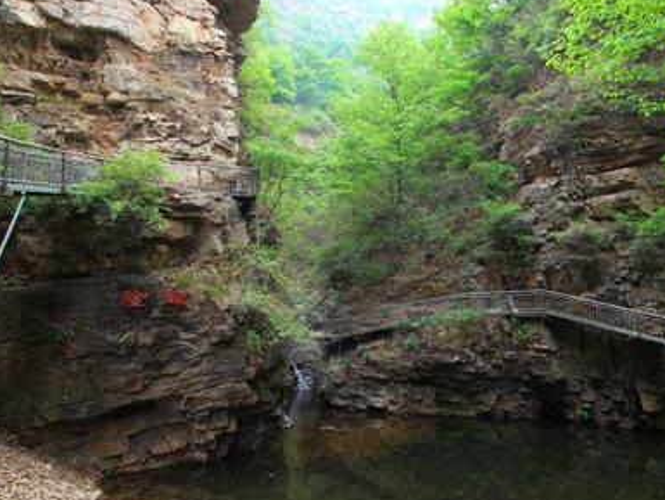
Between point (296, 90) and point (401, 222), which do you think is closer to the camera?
point (401, 222)

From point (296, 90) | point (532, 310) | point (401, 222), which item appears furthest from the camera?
point (296, 90)

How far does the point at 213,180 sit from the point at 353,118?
8066mm

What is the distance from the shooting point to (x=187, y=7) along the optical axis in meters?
16.7

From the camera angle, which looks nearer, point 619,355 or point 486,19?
point 619,355

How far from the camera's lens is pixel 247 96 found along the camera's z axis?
75.6 feet

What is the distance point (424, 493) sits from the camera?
11048 mm

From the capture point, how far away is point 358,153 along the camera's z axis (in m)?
20.5

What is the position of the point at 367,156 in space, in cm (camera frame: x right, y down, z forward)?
(139, -370, 2040)

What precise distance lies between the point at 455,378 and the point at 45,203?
12699 mm

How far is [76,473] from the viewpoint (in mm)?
10678

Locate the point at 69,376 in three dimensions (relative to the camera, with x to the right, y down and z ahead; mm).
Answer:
(-5174, 2463, 11132)

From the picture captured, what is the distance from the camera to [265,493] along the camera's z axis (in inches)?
427

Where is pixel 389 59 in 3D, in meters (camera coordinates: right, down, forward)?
(2.32, -7.67, 20.53)

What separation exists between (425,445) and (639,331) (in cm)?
662

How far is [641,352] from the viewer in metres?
15.4

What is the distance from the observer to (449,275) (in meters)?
19.4

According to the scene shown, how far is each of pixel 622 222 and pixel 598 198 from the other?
3.95ft

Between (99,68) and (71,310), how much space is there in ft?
23.2

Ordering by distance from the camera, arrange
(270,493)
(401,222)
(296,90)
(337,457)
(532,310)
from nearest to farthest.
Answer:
(270,493) < (337,457) < (532,310) < (401,222) < (296,90)

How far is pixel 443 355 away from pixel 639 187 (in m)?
8.32

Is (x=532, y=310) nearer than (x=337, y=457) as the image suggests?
No

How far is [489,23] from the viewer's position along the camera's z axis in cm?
2202
